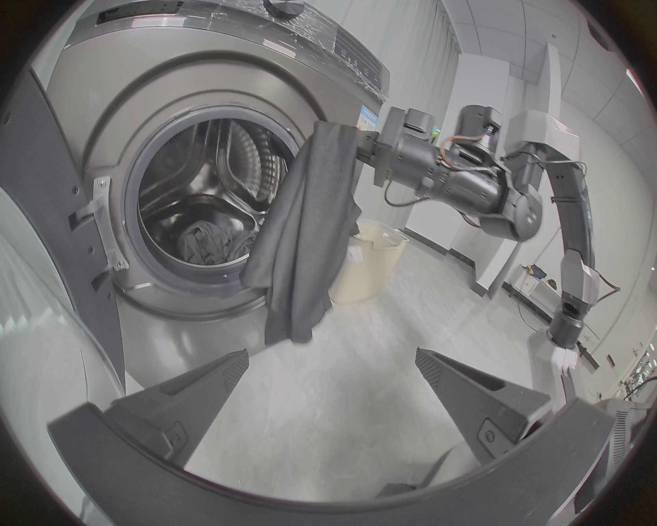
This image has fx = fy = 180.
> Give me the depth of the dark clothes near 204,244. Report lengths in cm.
36
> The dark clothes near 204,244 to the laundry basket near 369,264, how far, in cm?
61
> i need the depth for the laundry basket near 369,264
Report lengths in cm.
76
